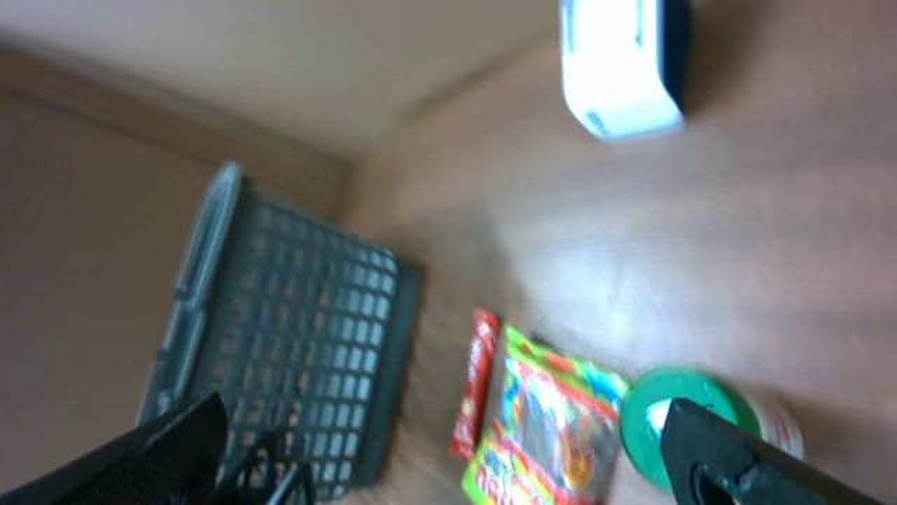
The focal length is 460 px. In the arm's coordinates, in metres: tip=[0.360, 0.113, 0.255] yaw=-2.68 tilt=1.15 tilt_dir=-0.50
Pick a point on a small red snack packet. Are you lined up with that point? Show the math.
Small red snack packet: at (466, 435)
Where the gripper would land if lowered straight down: (835, 440)
Gap right in the picture ~ -0.311 m
Gap up in the picture ~ 0.010 m
Picture right, in the arm's axes = (cos(yaw), sin(yaw)) = (cos(-2.68), sin(-2.68)) = (-0.895, -0.445)
Picture up, in the arm's axes = (-sin(yaw), cos(yaw)) = (0.445, -0.895)
Move = gap right * picture right + gap up * picture up = -0.311 * (-0.895, -0.445) + 0.010 * (0.445, -0.895) = (0.283, 0.129) m
Target = tip + move = (0.360, 0.113) + (0.283, 0.129) = (0.643, 0.242) m
Length of the move = sqrt(0.283**2 + 0.129**2) = 0.311 m
Lined up (within 0.02 m)? 0.311 >= 0.02, so no
